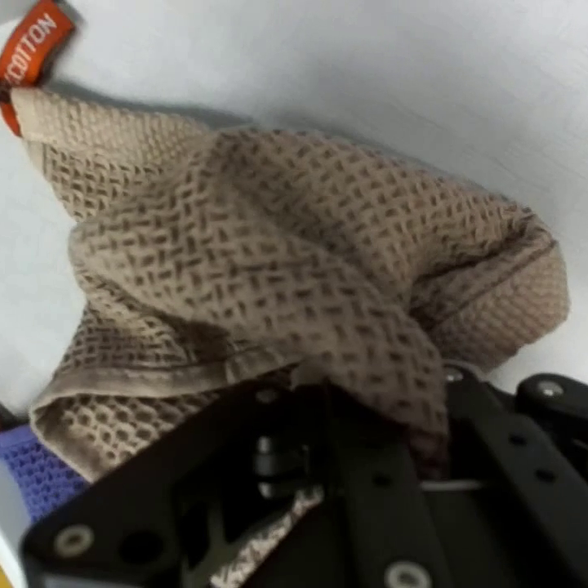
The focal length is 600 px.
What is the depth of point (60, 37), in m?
0.176
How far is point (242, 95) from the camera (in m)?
0.175
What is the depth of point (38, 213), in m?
0.209
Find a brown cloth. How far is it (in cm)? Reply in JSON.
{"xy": [276, 250], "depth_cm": 12.6}
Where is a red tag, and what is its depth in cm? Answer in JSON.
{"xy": [44, 29], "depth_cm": 17.4}
